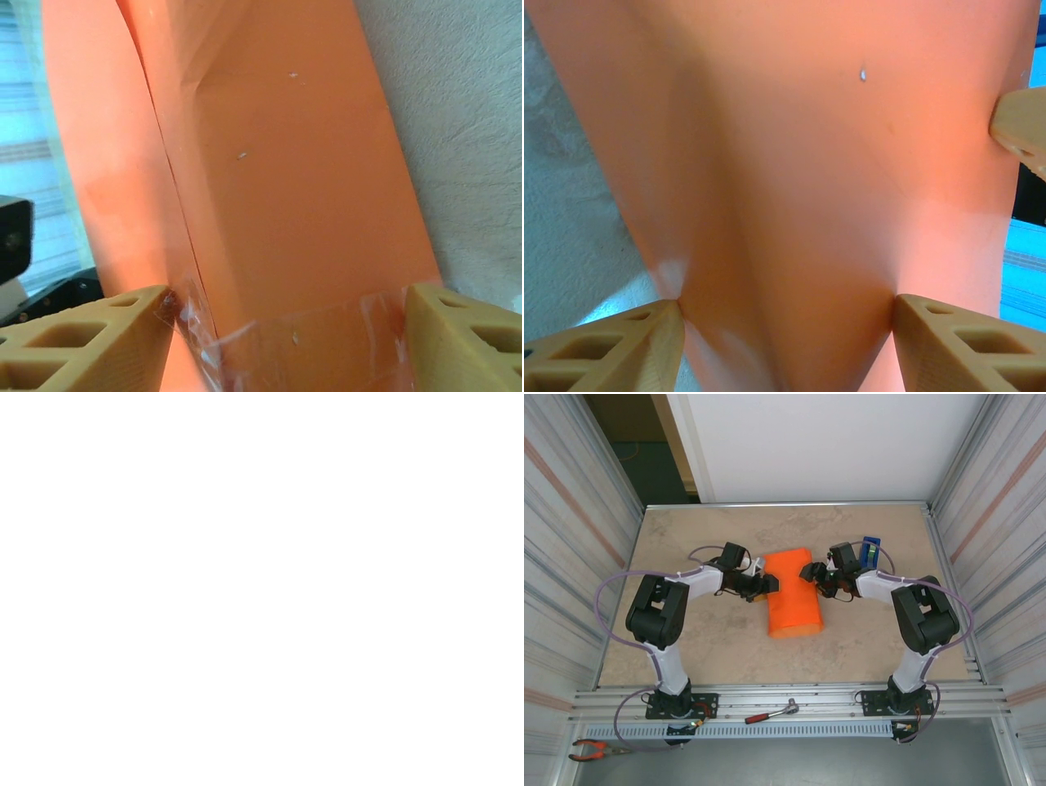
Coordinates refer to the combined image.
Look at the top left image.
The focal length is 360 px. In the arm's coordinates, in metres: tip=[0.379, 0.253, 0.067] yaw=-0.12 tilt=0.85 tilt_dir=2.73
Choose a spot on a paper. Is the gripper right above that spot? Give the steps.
Paper: pixel (288, 166)
Where the gripper would land: (288, 301)
Gap right in the picture ≈ -0.003 m
Gap up in the picture ≈ 0.036 m
Picture right, in the arm's axes = (cos(yaw), sin(yaw)) = (cos(-0.12), sin(-0.12)) = (0.993, -0.120)
Picture up, in the arm's axes = (-sin(yaw), cos(yaw)) = (0.120, 0.993)
Move = gap right * picture right + gap up * picture up = -0.003 * (0.993, -0.120) + 0.036 * (0.120, 0.993) = (0.001, 0.036) m
New position = tip + move = (0.379, 0.253) + (0.001, 0.036) = (0.380, 0.289) m
Length of the move = sqrt(0.001^2 + 0.036^2) = 0.036 m
Lined up (within 0.02 m)? 0.036 >= 0.02, so no
